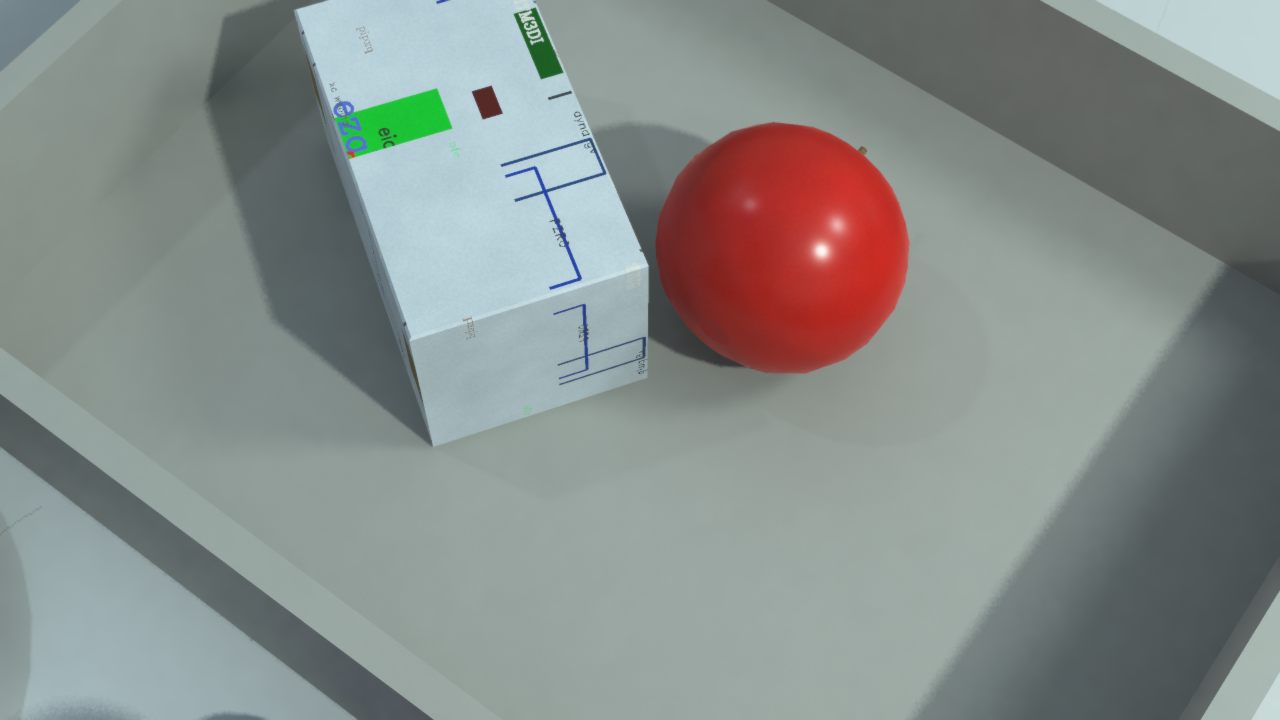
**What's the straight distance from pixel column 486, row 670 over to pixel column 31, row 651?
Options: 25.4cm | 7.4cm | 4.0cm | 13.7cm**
13.7cm

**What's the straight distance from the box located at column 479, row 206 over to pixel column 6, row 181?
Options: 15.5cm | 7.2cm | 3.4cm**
15.5cm

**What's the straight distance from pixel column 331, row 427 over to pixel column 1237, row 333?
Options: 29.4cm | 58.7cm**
29.4cm

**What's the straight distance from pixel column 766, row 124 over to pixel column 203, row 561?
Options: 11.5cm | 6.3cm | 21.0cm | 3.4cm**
21.0cm

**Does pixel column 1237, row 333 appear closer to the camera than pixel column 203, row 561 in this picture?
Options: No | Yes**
No

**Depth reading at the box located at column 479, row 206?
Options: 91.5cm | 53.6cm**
53.6cm

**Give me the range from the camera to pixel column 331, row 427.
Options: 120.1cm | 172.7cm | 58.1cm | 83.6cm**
58.1cm

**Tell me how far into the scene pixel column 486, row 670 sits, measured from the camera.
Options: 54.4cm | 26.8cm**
54.4cm

